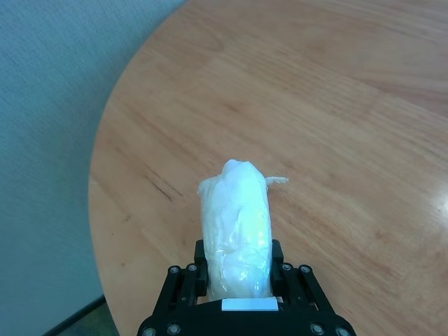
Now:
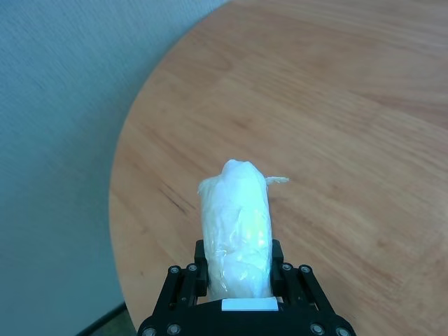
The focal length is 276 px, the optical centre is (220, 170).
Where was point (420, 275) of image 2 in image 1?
[419, 268]
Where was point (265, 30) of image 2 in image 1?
[260, 10]
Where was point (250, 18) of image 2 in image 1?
out of view
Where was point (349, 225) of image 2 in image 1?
[346, 216]
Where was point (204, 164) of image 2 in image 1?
[192, 149]
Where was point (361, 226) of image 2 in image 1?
[359, 216]
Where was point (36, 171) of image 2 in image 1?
[10, 155]
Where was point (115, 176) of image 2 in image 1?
[95, 160]
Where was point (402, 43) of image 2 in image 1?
[402, 28]
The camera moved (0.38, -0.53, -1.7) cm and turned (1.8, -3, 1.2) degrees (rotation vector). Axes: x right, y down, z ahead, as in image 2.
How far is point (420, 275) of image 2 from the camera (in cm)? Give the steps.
Same point in image 1: (419, 268)
Lens distortion: small
With the camera's turn undone = (419, 268) rotated by (-1.8, 3, -1.2) degrees = (447, 278)
Disparity in x = 447 - 420 = 27 px
Pixels from centre = 447 - 220 = 227 px
Depth = (focal length * move right - pixels from centre * move ahead) / disparity = (276 * 0.38 - 227 * (-1.7)) / 27 = (104.88 - (-385.9)) / 27 = 490.78 / 27 = 18.2 cm
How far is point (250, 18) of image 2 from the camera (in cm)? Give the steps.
Same point in image 1: out of view, so can't triangulate
Depth ~ 37.3 cm
